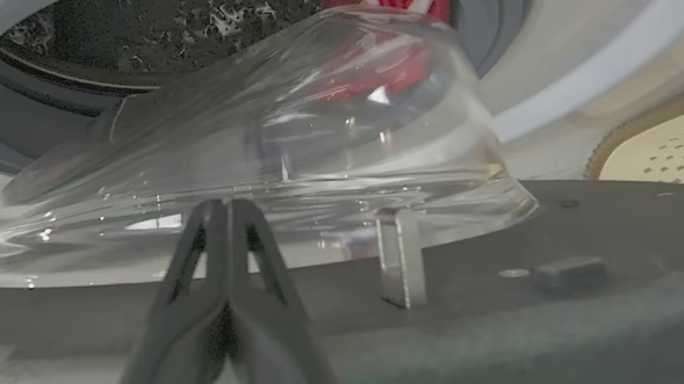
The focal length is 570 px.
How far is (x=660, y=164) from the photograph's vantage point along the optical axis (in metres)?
0.429

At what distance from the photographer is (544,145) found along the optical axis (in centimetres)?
40.9

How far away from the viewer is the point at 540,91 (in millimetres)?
353

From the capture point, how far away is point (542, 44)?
0.301 metres

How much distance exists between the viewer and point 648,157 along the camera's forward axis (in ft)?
1.385

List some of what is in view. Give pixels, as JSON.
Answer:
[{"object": "partly open door", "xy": [566, 350]}]

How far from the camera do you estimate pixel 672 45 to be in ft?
0.953
